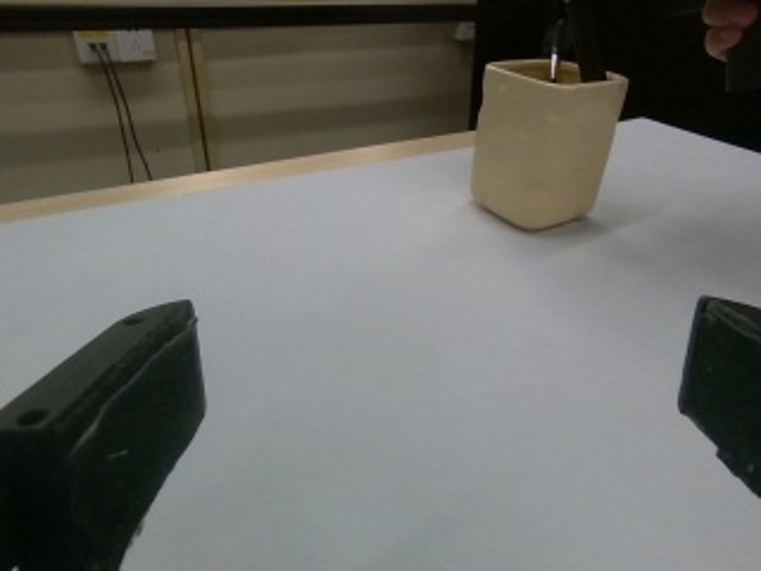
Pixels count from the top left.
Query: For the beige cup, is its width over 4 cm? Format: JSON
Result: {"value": true}
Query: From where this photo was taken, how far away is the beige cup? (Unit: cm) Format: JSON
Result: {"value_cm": 34.4}
